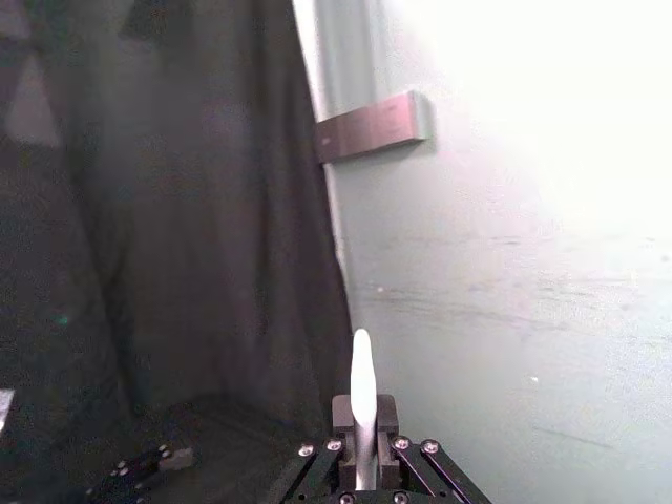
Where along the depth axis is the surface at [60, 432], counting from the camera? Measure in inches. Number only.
27.6

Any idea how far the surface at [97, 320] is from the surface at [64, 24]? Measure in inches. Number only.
19.5

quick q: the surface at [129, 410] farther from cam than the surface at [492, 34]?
Yes.

